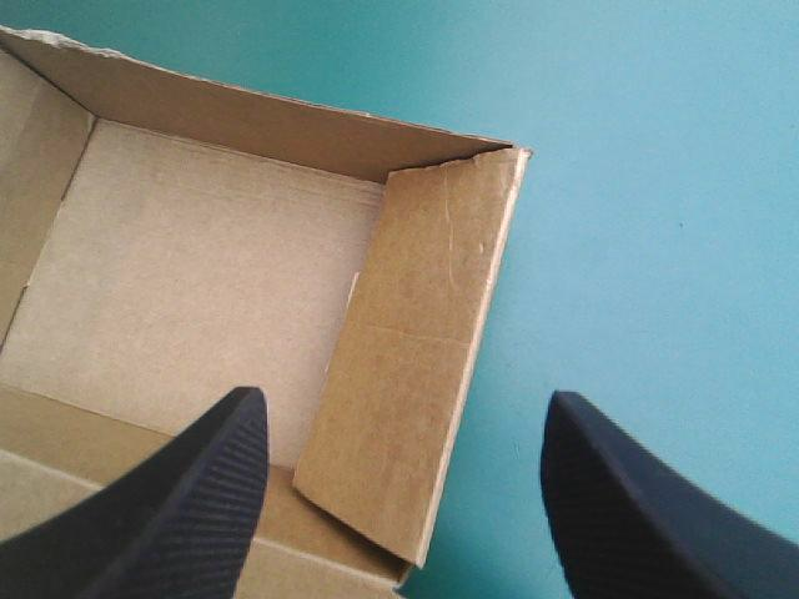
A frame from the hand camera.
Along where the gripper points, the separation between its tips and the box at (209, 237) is 0.26 metres.
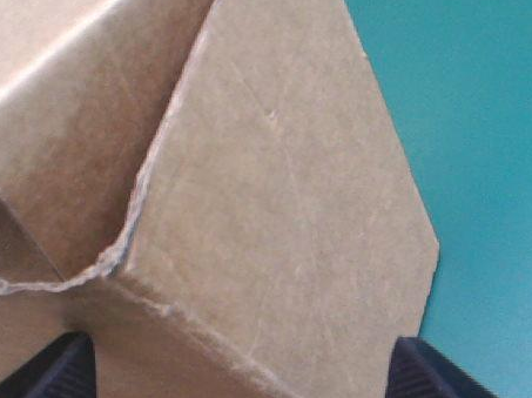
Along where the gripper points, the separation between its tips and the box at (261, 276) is 0.02 metres.
